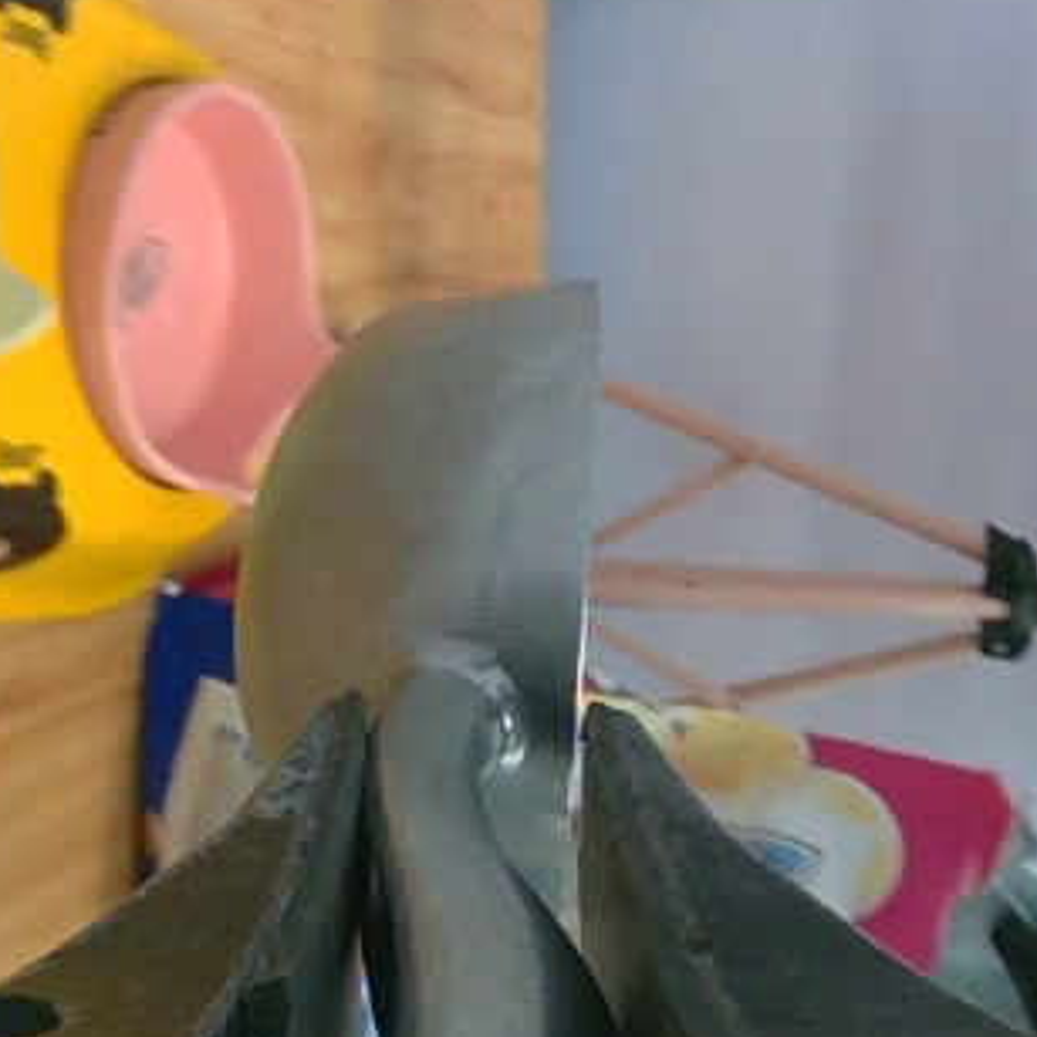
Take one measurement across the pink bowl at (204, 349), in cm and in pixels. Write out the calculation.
Real size: about 13.0 cm
Opposite edges: (158, 85), (226, 495)
Size in the image = sqrt((226 - 158)^2 + (495 - 85)^2) = 416 px
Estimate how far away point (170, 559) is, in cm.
50.1
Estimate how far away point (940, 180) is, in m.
0.909
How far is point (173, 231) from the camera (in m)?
0.486
